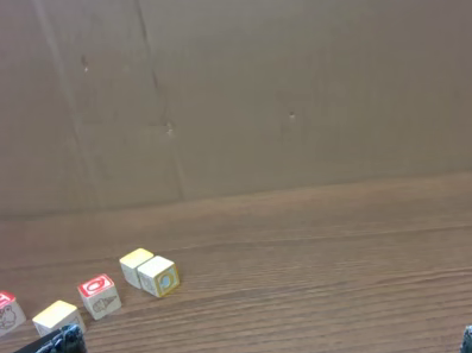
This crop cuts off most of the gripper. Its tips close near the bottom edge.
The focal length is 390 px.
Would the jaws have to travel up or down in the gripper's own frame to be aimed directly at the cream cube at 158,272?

Down.

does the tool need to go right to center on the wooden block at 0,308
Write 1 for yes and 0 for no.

0

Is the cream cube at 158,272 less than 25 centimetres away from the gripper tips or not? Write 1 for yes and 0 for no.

0

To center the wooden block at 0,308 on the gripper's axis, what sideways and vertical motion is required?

Left: 27.5 centimetres, down: 18.5 centimetres.

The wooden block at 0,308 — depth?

38.8 centimetres.

